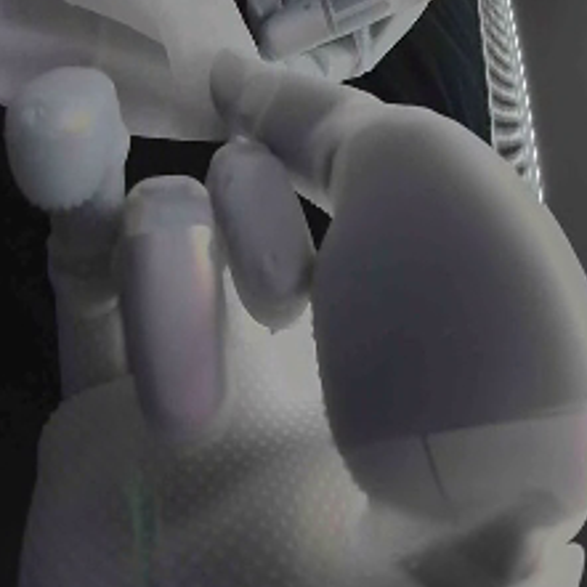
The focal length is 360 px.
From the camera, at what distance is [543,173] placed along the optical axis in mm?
1327

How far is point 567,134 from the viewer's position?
4.057 feet

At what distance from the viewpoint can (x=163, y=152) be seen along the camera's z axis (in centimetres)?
58.4

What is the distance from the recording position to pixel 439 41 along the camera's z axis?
1300 millimetres

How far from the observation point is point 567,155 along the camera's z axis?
1232 millimetres

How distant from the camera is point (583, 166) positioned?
3.826 feet

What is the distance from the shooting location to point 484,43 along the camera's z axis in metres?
1.632

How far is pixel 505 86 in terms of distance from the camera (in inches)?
59.40

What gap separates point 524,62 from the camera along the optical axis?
4.746 ft
